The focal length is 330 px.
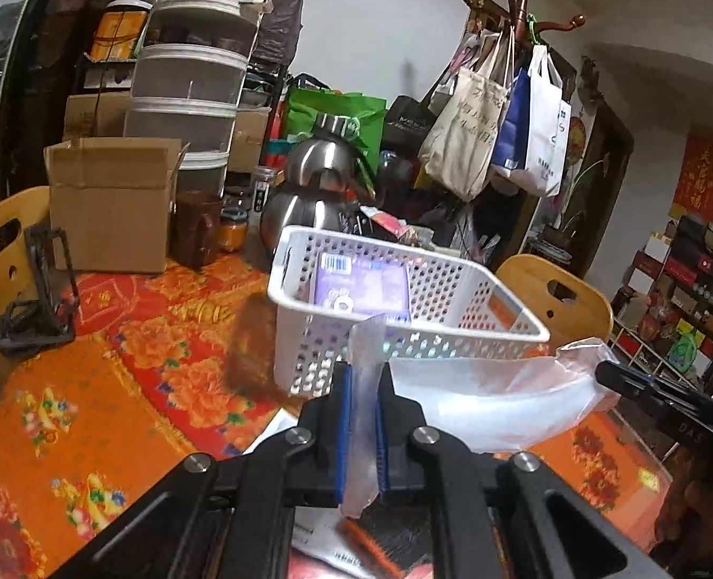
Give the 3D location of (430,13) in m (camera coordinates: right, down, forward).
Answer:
(0.376, -1.420, 1.199)

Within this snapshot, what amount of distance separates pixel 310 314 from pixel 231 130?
523 millimetres

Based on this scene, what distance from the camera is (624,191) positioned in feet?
7.538

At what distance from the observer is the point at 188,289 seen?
44.3 centimetres

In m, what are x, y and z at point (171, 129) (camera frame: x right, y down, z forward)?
(-0.325, -0.279, 0.454)

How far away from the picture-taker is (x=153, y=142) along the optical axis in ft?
1.388

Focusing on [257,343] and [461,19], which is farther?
[461,19]

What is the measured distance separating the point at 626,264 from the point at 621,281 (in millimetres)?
170

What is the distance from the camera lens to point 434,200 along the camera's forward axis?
117.7 cm

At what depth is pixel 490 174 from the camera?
0.915 metres

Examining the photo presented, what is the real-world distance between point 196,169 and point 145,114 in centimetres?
15.2

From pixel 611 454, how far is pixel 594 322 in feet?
1.517

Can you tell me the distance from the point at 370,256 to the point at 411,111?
46.51 inches

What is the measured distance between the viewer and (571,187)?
2039 mm

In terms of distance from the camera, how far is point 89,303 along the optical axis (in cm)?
33.6

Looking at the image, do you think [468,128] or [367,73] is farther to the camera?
[367,73]

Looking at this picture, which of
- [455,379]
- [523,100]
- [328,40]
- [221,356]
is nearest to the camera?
[455,379]

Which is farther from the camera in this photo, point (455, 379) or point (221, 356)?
point (221, 356)

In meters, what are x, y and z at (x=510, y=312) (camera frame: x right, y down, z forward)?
(0.200, 0.031, 0.391)

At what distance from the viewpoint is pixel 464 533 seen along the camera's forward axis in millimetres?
46

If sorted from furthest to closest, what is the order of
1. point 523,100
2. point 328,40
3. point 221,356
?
1. point 328,40
2. point 523,100
3. point 221,356

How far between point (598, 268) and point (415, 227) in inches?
108.48

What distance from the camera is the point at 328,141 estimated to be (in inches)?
19.49
